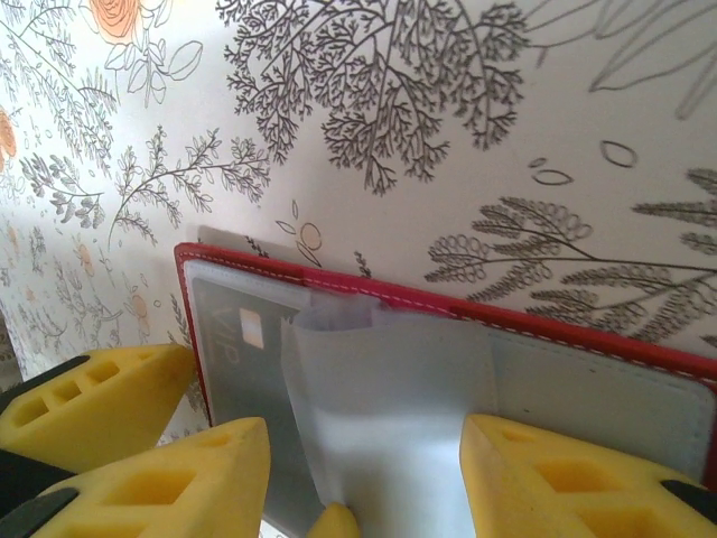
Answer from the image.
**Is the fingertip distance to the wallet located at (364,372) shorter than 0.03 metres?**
Yes

